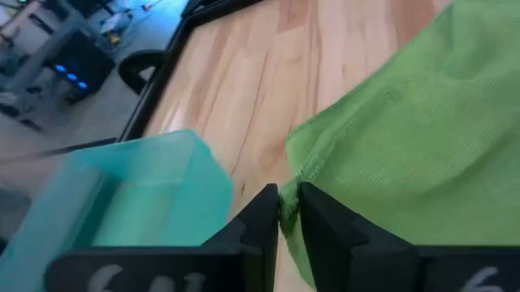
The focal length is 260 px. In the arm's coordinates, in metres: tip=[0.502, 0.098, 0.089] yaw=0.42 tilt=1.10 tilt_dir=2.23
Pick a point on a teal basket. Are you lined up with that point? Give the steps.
Teal basket: at (138, 193)
Where the gripper would land if lowered straight down: (335, 255)
Offset right in the image ≈ -0.195 m
Offset up in the image ≈ 0.088 m
Image right, in the arm's axes = (cos(yaw), sin(yaw)) = (cos(0.42), sin(0.42)) = (0.913, 0.408)
Image up, in the arm's axes = (-sin(yaw), cos(yaw)) = (-0.408, 0.913)
Move = offset right × image right + offset up × image up = -0.195 × (0.913, 0.408) + 0.088 × (-0.408, 0.913) = (-0.214, 0.001) m
Target = tip + move = (0.502, 0.098) + (-0.214, 0.001) = (0.288, 0.099) m
Distance to move = √((-0.214)² + 0.001²) = 0.214 m
Lined up (within 0.02 m)? 0.214 ≥ 0.02, so no
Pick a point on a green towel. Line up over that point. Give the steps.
Green towel: at (409, 150)
Where the gripper would land if lowered straight down: (335, 255)
Offset right in the image ≈ 0.061 m
Offset up in the image ≈ 0.047 m
Image right, in the arm's axes = (cos(yaw), sin(yaw)) = (cos(0.42), sin(0.42)) = (0.913, 0.408)
Image up, in the arm's axes = (-sin(yaw), cos(yaw)) = (-0.408, 0.913)
Move = offset right × image right + offset up × image up = 0.061 × (0.913, 0.408) + 0.047 × (-0.408, 0.913) = (0.037, 0.068) m
Target = tip + move = (0.502, 0.098) + (0.037, 0.068) = (0.539, 0.166) m
Distance to move = √(0.037² + 0.068²) = 0.077 m
Lined up before moving (within 0.02 m)? 0.077 ≥ 0.02, so no
